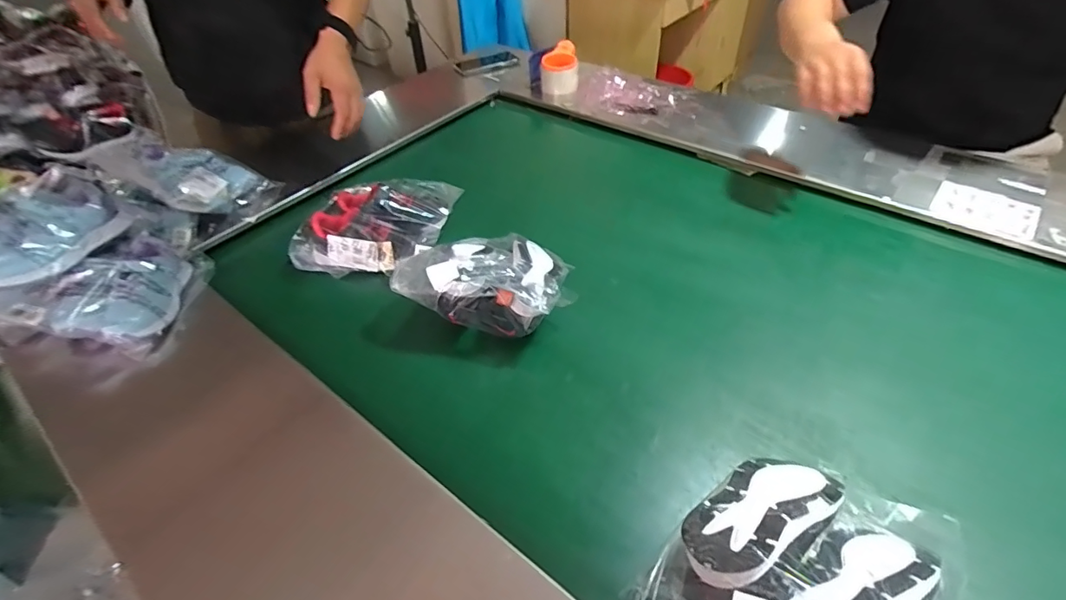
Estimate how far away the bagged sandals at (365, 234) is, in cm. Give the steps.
Edge pixels: (292, 236), (444, 226)
True size ≈ 25.3 cm
Apparent size = sqrt((444 - 292)^2 + (236 - 226)^2) = 152 px
Focal length ≈ 500 px
Distance from the camera = focal length * true size / apparent size = 500 * 25.3 / 152 = 83.2 cm
